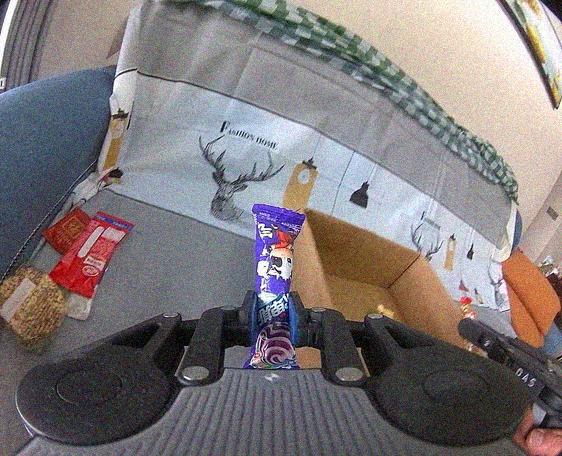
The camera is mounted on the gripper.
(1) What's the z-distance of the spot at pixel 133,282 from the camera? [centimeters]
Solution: 28.4
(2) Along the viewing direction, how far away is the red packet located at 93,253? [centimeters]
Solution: 25.9
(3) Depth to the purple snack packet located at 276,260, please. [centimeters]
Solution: 15.1
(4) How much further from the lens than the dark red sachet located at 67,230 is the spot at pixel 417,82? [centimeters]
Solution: 39.6
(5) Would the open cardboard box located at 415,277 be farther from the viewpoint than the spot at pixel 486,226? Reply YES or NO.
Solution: NO
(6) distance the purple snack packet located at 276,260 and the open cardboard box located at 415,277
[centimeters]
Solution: 39.9
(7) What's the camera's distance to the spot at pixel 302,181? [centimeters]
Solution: 58.1
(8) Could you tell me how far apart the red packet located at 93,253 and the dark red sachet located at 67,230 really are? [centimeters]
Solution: 6.3
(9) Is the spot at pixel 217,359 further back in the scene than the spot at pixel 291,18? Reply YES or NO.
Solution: NO
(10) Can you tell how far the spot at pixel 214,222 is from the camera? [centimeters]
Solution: 45.3
